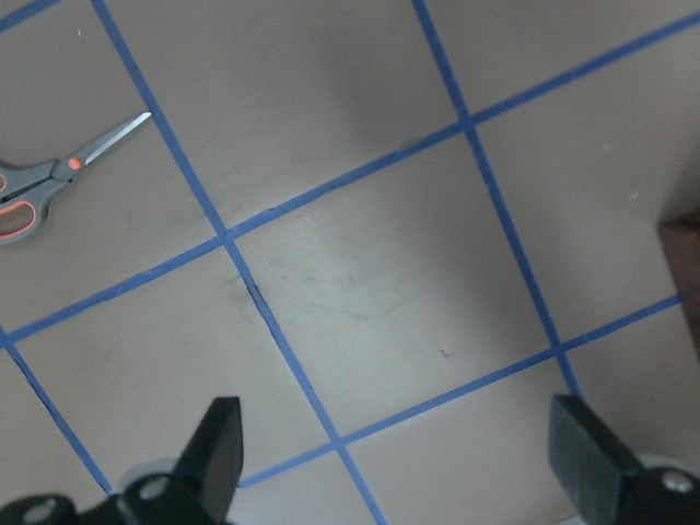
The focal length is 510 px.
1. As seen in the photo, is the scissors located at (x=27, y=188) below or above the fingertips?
In the photo, the scissors located at (x=27, y=188) is above the fingertips.
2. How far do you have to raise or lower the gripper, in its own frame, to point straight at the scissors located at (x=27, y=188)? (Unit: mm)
Go 93 mm up.
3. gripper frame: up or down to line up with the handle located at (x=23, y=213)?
Move the gripper up.
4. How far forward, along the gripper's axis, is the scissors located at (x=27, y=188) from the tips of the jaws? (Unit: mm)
287 mm.
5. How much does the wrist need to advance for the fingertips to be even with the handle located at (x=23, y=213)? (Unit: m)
Around 0.287 m to go.
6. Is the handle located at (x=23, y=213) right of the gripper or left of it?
Left, that's it.
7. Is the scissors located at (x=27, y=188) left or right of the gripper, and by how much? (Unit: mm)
Something like 294 mm to the left.
